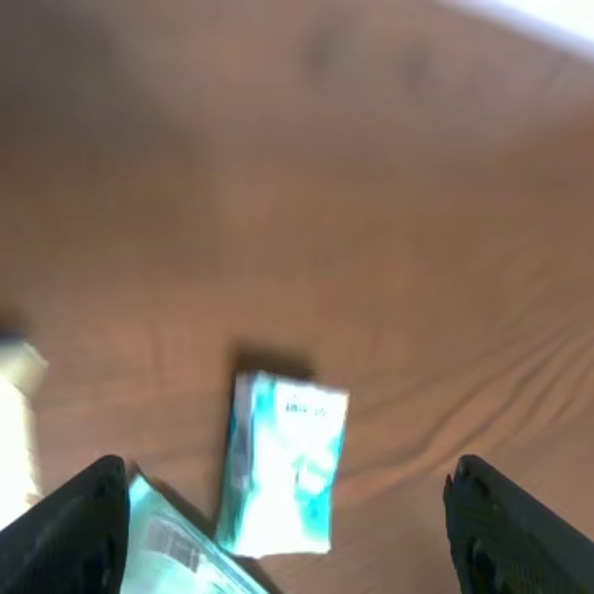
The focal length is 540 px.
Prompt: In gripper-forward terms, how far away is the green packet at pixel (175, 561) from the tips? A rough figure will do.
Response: 7 centimetres

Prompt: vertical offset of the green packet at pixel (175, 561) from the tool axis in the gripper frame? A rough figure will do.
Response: down: 11 centimetres

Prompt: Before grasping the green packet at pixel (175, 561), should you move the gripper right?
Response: no

